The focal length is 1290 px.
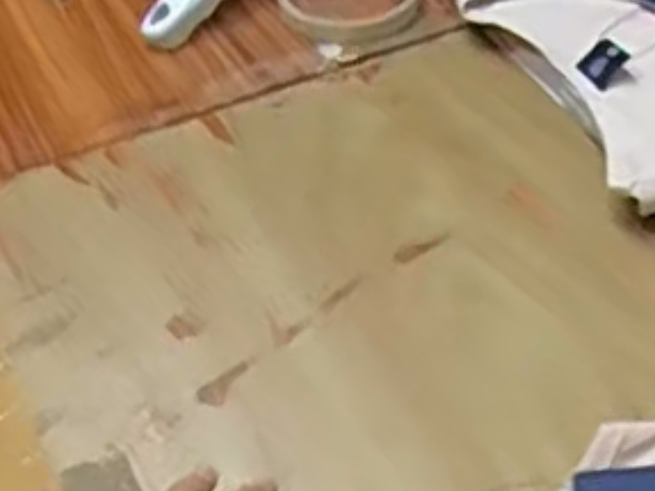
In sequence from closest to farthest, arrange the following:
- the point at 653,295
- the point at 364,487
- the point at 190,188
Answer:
the point at 364,487, the point at 653,295, the point at 190,188

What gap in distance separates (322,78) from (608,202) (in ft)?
0.623

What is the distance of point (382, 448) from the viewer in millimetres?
542

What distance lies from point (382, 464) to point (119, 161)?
0.796 feet

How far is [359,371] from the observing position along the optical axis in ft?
1.880

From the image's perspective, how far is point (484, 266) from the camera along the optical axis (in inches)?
23.80

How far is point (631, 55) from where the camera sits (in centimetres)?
67.1

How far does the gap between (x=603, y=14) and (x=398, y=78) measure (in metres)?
0.118

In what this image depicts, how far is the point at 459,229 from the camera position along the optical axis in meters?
0.624

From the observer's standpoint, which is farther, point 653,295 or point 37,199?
point 37,199

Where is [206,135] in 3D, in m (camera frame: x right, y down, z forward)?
(-0.064, -0.059, 0.694)

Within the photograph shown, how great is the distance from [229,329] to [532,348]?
0.137 m

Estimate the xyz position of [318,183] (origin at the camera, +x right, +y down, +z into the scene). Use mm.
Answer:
(-5, -31, 653)

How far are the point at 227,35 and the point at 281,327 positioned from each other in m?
0.265

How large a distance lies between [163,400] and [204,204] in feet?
0.395

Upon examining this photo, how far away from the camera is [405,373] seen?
571 millimetres

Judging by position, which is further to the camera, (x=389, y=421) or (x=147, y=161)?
(x=147, y=161)

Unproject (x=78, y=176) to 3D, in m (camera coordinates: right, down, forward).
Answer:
(-0.127, -0.035, 0.673)

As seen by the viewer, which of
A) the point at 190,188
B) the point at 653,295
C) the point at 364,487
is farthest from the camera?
the point at 190,188

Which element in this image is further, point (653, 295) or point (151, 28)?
point (151, 28)

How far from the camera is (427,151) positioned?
0.663 metres

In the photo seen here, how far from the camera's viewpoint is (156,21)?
763 millimetres

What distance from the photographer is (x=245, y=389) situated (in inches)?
22.35
